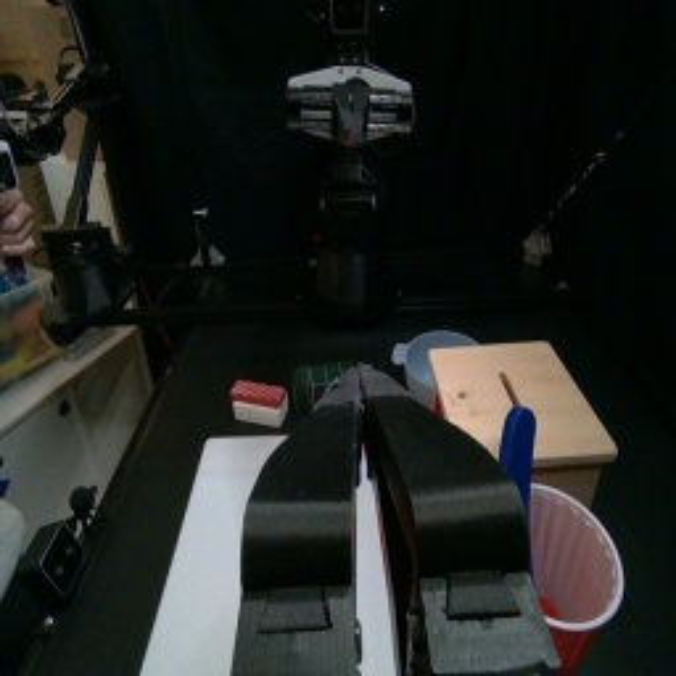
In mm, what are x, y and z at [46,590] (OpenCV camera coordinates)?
(-274, 178, 387)

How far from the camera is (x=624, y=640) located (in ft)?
1.206

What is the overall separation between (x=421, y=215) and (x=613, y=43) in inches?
15.95

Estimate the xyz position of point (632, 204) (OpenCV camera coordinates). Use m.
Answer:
(0.477, -0.162, 0.658)

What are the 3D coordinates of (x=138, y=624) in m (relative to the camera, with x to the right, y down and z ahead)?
(-0.188, 0.204, 0.390)

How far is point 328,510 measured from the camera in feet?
0.241

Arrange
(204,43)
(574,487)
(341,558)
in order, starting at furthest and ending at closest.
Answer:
(204,43)
(574,487)
(341,558)

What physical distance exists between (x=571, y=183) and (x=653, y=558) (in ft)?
1.919

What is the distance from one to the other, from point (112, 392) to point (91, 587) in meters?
0.866

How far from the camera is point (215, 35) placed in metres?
0.810

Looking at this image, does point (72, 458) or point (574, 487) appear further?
point (72, 458)

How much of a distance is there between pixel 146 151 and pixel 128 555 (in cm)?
67.1

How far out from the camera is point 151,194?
0.919 metres

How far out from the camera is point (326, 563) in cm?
7.1

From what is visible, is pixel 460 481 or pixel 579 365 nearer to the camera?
pixel 460 481

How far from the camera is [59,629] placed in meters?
0.388

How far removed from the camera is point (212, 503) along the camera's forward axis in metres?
0.491

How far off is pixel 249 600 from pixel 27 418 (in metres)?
1.113

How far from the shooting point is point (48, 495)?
100.8 cm

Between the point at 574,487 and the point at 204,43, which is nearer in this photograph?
the point at 574,487

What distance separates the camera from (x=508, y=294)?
0.808m

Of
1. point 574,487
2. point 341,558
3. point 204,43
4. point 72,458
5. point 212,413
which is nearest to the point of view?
point 341,558

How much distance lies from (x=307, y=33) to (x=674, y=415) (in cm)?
78.4
